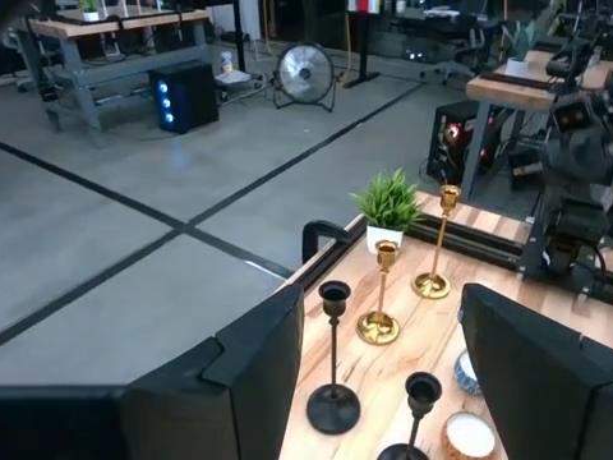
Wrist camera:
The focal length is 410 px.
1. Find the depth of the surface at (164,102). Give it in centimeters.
379.6
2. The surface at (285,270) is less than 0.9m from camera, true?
no
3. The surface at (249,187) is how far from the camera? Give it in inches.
119.2
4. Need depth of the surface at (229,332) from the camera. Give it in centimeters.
7.8
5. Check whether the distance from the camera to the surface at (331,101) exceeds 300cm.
yes
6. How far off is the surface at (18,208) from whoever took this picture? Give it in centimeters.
278.6
